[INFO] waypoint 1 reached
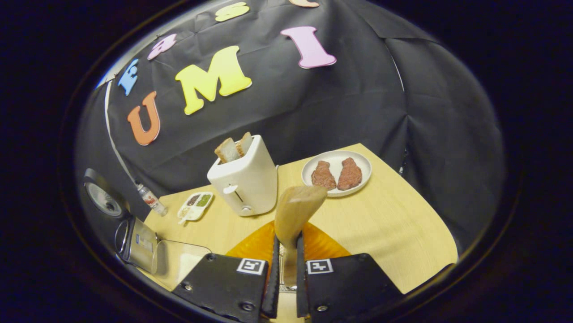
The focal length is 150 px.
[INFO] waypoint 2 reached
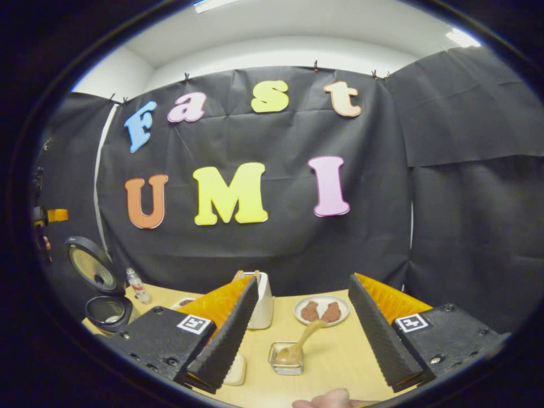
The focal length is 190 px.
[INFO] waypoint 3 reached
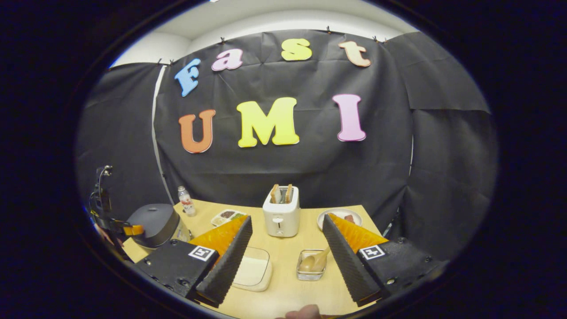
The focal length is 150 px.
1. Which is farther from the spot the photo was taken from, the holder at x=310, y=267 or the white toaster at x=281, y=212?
white toaster
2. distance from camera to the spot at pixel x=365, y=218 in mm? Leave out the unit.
545
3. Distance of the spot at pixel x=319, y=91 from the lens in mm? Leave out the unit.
716
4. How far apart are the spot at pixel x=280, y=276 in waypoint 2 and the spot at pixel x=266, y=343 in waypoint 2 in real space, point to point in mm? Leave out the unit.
416
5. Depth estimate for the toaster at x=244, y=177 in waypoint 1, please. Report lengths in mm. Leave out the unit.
289
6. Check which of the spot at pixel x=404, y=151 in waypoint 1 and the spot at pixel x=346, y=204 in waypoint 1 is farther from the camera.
spot at pixel x=404, y=151 in waypoint 1
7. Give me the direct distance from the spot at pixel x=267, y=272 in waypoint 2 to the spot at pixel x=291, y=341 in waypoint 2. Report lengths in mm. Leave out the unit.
423
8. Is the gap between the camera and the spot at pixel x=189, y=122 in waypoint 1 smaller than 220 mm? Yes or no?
no
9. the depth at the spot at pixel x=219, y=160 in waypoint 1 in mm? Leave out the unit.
361
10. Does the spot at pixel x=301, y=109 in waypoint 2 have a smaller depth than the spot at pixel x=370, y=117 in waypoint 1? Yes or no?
no
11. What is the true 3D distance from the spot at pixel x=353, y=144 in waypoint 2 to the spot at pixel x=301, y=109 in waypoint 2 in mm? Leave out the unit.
352
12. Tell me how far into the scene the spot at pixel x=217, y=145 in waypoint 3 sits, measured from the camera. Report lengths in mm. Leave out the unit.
808
